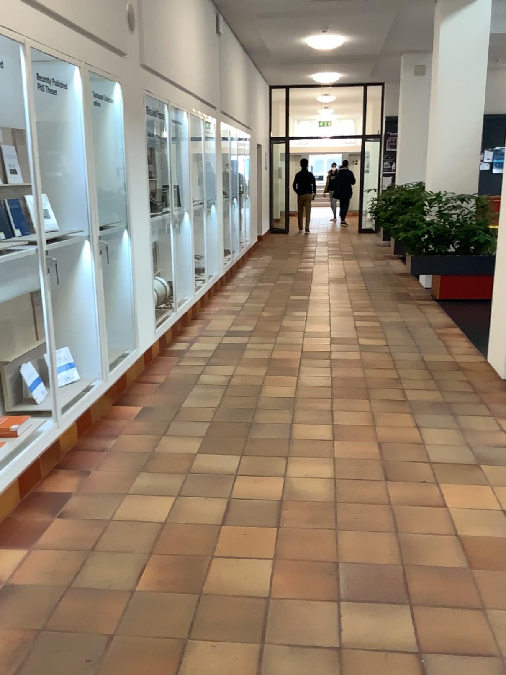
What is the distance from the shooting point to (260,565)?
2.63 m

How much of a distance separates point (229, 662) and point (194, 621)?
243mm

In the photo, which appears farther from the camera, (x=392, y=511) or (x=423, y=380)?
(x=423, y=380)

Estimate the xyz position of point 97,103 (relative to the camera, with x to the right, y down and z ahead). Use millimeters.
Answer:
(-1056, -1585, 4528)

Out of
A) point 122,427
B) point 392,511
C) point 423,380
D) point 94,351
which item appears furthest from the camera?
point 423,380

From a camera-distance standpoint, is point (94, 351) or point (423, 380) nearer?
point (94, 351)

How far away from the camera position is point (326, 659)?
6.88ft

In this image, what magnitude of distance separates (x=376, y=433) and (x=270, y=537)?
1.32m

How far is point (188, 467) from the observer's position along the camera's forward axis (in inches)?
139

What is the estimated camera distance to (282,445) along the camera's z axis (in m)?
3.80

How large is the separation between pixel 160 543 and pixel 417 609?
107 cm

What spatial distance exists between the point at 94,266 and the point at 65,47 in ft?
4.56

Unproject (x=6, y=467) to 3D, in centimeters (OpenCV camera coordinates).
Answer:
(-117, 62, 315)

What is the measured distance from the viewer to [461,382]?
4800 millimetres

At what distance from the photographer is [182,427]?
4103mm

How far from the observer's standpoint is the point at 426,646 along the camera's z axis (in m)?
2.15

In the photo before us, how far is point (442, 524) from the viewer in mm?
2901

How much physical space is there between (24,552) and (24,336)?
145 cm

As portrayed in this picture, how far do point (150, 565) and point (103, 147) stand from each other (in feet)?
10.1

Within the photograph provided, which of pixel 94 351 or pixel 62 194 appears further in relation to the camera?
pixel 94 351

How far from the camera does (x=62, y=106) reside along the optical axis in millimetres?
4013

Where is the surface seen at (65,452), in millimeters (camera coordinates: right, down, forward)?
(-1032, 633, 3674)

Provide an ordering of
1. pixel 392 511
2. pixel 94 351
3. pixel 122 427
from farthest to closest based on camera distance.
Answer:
pixel 94 351
pixel 122 427
pixel 392 511
